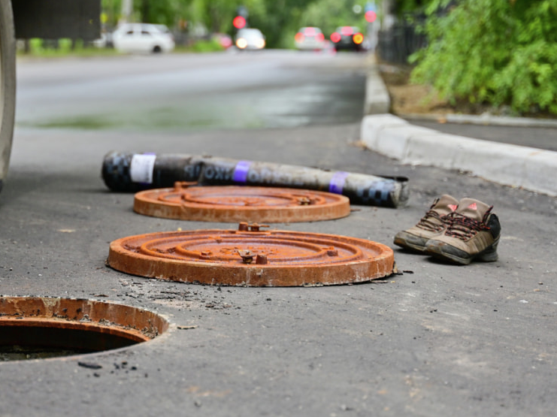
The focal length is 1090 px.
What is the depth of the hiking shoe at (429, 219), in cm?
459.8
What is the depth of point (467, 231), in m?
4.426
